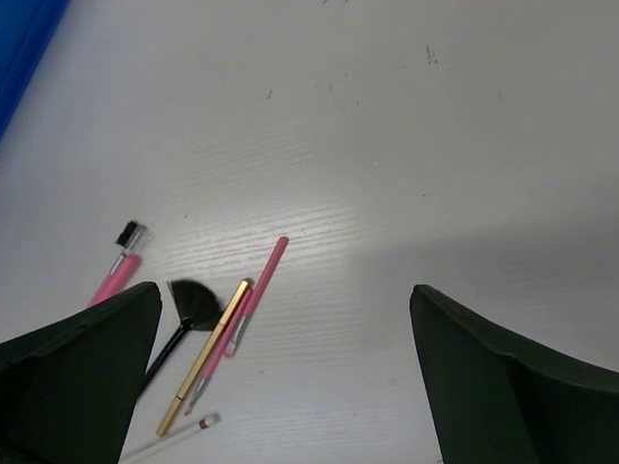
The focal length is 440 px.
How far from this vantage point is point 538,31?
283 millimetres

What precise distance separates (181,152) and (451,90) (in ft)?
0.679

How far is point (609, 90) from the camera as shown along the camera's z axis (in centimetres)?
27.3

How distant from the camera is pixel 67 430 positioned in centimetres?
9.2

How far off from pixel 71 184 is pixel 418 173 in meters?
0.292

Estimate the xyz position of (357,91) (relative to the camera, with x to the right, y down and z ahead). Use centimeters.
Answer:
(3.4, -10.0, 31.3)

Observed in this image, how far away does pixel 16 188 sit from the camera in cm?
39.4

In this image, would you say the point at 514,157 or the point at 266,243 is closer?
the point at 514,157

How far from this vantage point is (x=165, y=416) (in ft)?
1.162

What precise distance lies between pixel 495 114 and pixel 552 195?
6.4 cm

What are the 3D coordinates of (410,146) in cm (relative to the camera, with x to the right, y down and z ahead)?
(7.0, -5.9, 30.4)

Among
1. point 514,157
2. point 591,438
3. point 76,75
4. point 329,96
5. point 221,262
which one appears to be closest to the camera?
point 591,438

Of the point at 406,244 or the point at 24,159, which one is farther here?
the point at 24,159

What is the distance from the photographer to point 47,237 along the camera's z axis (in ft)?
1.265

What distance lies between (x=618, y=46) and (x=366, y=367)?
0.857ft

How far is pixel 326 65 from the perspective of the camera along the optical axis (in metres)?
0.319

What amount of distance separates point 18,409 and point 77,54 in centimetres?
38.1

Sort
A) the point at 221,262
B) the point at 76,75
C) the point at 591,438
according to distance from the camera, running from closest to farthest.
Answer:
the point at 591,438 < the point at 221,262 < the point at 76,75

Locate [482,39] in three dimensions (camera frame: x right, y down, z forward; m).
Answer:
(0.114, -0.127, 0.292)

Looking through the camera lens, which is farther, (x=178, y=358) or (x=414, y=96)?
(x=178, y=358)

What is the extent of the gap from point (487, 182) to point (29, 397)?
0.916 feet

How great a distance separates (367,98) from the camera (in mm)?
312

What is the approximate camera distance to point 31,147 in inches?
15.29
